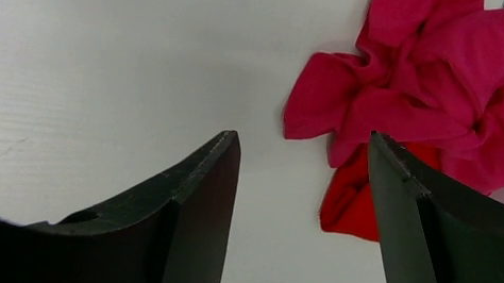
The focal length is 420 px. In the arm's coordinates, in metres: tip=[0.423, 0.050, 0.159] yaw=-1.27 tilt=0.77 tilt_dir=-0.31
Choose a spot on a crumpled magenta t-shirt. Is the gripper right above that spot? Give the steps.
Crumpled magenta t-shirt: at (443, 95)
Spot straight below the gripper: (192, 63)
Offset right in the picture ~ 0.161 m
Offset up in the picture ~ -0.028 m
Picture right, in the arm's axes = (cos(yaw), sin(yaw)) = (cos(-1.27), sin(-1.27)) = (0.296, -0.955)
Picture up, in the arm's axes = (-sin(yaw), cos(yaw)) = (0.955, 0.296)
Move = offset right * picture right + offset up * picture up = 0.161 * (0.296, -0.955) + (-0.028) * (0.955, 0.296) = (0.021, -0.162) m
New position = tip + move = (0.423, 0.050) + (0.021, -0.162) = (0.444, -0.112) m
Length of the move = sqrt(0.021**2 + (-0.162)**2) = 0.163 m
Lined up (within 0.02 m)? 0.163 >= 0.02, so no
